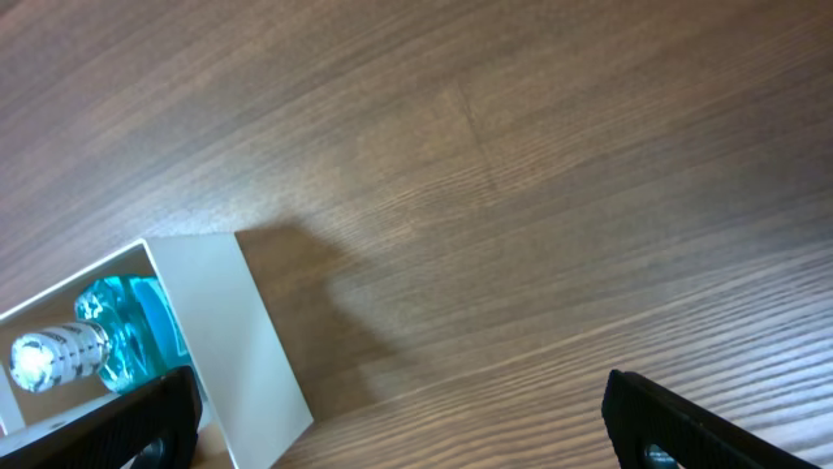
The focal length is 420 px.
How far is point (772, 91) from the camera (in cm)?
29.3
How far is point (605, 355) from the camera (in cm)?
32.2
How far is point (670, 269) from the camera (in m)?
0.310
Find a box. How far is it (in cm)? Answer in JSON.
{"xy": [255, 408], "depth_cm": 31.4}
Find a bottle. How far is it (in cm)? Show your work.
Pixel: (122, 343)
Opposite edges: (75, 304), (113, 391)
Size in pixels = √((113 − 75)² + (391 − 304)²) = 95 px
Real size ≈ 5.9 cm
Distance = focal length × real size ÷ size in pixels = 420 × 5.9 ÷ 95 = 26.1 cm
